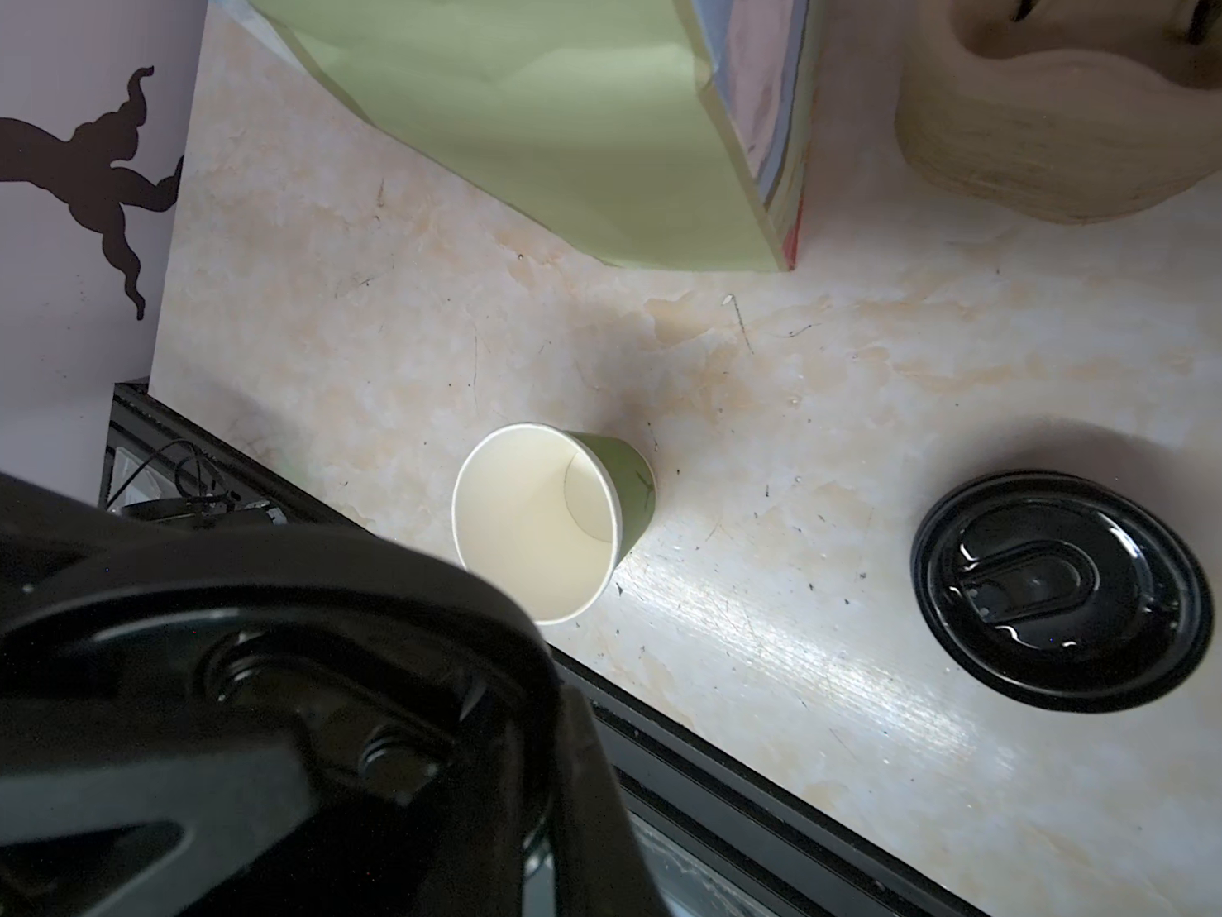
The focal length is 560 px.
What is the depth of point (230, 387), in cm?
54.9
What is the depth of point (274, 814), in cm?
7.4
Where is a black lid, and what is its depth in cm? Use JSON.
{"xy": [1064, 597], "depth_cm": 23.6}
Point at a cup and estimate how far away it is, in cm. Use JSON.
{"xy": [551, 507], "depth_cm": 35.5}
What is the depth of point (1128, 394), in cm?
24.1
